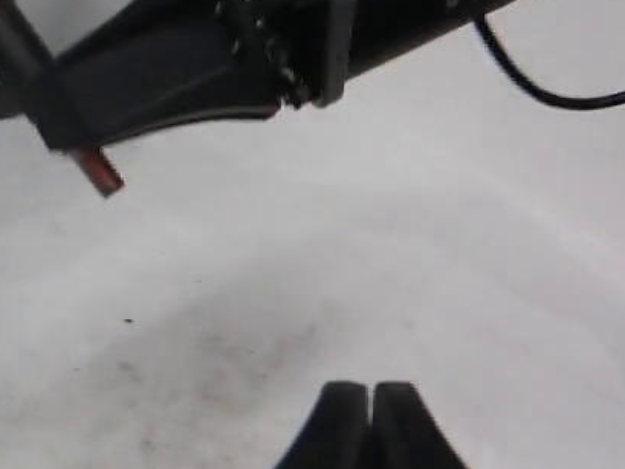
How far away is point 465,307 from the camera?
59.9cm

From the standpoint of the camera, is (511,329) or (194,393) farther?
(511,329)

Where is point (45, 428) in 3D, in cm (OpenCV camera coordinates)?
(-13.6, 9.9, 39.8)

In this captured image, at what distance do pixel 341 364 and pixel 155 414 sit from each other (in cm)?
13.2

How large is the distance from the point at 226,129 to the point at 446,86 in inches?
9.58

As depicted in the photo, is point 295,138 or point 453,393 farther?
point 295,138

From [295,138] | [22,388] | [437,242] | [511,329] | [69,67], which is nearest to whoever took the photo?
[69,67]

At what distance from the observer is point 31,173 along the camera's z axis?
575mm

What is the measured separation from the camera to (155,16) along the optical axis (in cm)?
23.4

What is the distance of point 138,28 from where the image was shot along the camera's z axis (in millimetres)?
235

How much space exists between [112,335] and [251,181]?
0.771ft

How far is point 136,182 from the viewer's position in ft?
1.992

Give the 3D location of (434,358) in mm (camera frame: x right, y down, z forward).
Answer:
(88, 89, 536)

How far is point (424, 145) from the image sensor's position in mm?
840

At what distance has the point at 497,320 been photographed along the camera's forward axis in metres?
0.598

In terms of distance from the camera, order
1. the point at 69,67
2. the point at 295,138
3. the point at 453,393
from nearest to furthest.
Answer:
the point at 69,67 < the point at 453,393 < the point at 295,138

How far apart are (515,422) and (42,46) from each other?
0.391 metres

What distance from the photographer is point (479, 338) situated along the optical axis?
56.9 cm

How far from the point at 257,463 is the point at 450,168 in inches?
18.68

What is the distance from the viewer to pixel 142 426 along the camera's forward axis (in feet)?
1.362

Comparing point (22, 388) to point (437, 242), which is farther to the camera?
point (437, 242)

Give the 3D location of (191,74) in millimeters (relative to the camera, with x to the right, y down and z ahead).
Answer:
(-37, -49, 236)

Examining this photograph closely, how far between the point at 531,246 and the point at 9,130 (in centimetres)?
46.9
